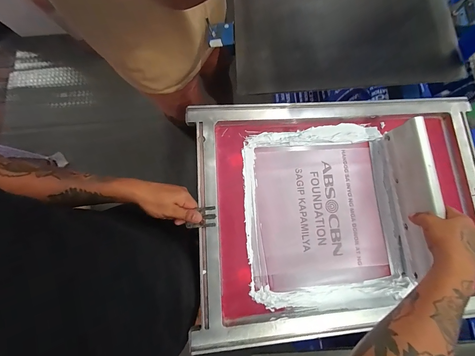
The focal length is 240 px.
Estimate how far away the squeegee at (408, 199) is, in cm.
47.6
